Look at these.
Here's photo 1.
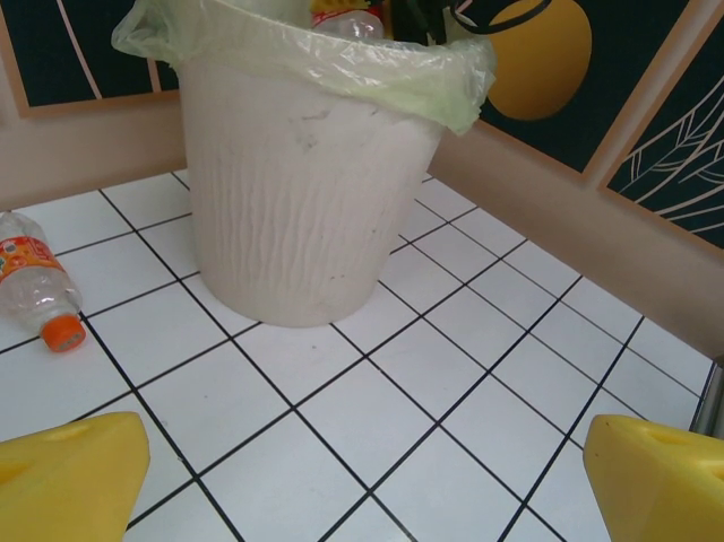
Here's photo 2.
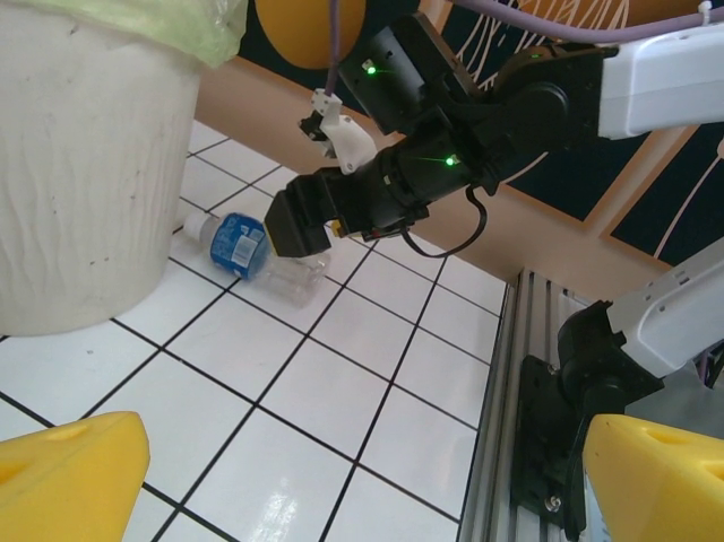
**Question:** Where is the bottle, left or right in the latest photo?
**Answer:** left

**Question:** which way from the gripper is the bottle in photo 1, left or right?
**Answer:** left

